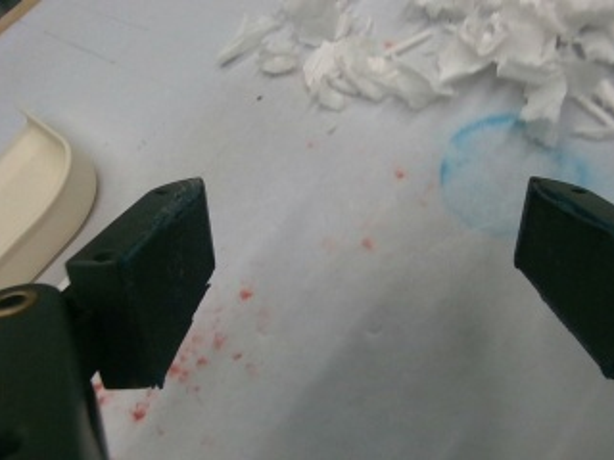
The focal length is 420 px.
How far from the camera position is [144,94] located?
228 mm

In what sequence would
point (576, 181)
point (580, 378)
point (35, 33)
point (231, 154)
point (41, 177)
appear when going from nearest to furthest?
point (580, 378) → point (576, 181) → point (231, 154) → point (41, 177) → point (35, 33)

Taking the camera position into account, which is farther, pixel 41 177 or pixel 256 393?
pixel 41 177

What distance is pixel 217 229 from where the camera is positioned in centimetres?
16.4

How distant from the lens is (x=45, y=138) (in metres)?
0.223

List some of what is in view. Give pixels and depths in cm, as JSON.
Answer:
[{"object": "scraps", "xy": [474, 48], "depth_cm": 14.9}]

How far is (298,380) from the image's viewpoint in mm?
124

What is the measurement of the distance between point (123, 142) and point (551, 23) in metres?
0.193

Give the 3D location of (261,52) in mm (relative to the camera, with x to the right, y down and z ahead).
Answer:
(-22, -89, 210)

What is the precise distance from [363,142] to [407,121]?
0.019 metres

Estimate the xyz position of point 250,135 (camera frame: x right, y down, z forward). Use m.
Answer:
(-0.024, -0.041, 0.184)

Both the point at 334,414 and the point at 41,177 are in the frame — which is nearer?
the point at 334,414

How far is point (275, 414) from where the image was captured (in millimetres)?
121

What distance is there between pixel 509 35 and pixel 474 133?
0.123 feet

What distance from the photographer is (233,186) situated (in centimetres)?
17.2

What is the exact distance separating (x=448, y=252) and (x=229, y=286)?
76mm

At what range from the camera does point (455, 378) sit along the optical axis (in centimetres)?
10.8

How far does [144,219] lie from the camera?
84 mm
